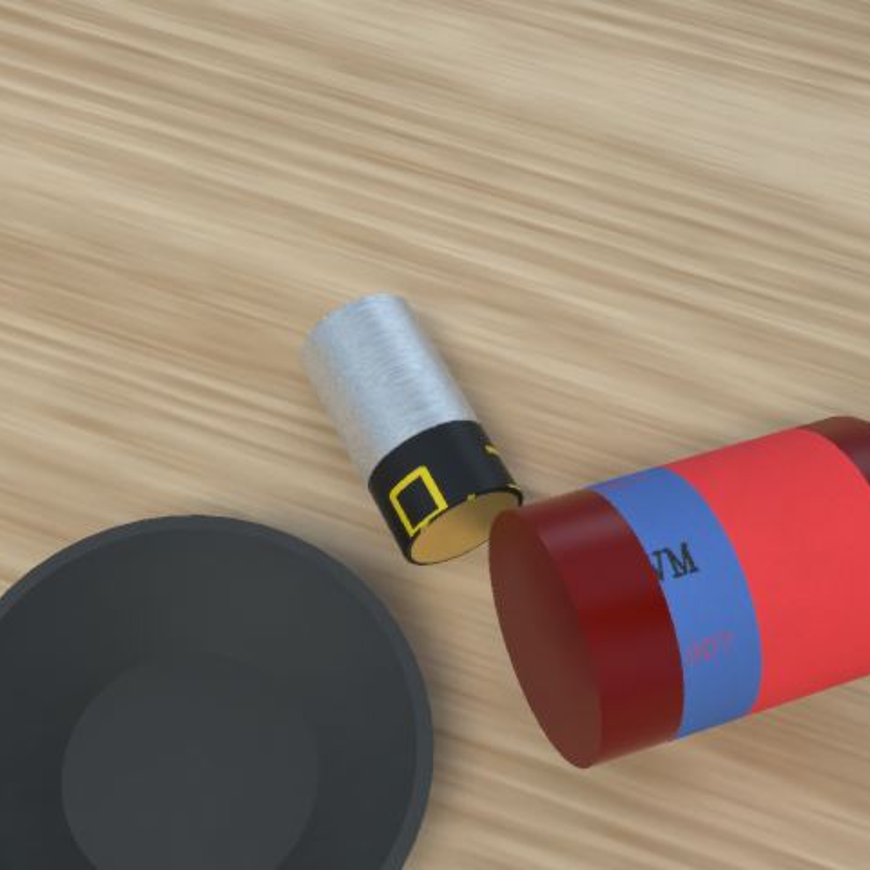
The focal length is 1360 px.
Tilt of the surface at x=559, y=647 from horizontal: 90°
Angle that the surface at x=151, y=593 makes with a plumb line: 41°
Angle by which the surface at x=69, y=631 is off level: 49°
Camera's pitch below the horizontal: 58°
